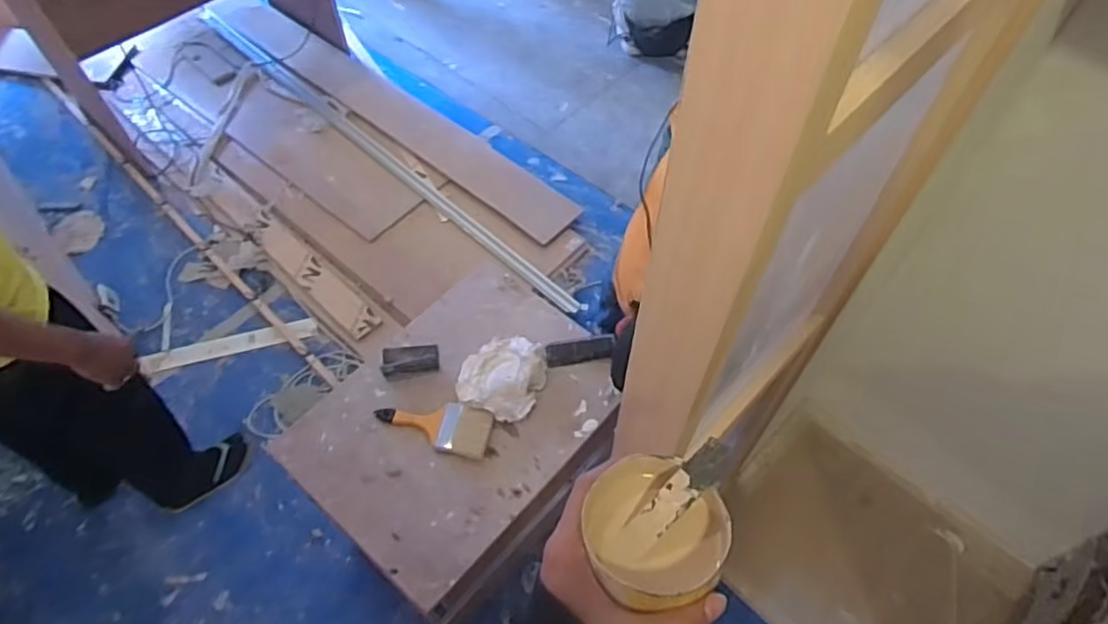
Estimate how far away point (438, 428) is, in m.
1.32
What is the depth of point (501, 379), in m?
1.38
